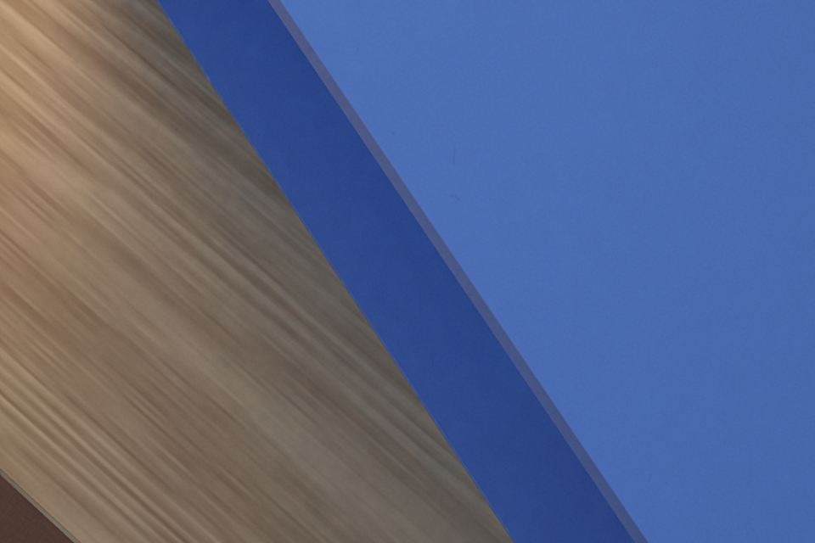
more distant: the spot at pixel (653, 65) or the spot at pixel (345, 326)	the spot at pixel (345, 326)
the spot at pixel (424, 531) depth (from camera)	54.4 cm
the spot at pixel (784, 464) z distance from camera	27.0 cm
